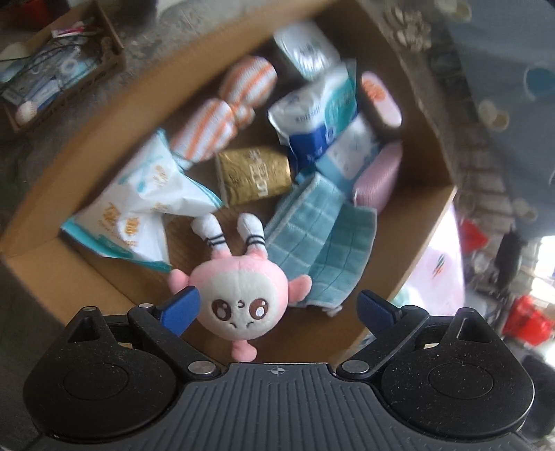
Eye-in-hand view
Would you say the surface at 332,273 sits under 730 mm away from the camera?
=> yes
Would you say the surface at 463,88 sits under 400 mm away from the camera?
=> no
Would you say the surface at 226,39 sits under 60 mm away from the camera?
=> no
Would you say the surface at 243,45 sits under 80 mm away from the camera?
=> no
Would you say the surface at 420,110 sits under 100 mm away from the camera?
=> no
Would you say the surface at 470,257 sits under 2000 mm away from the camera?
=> yes
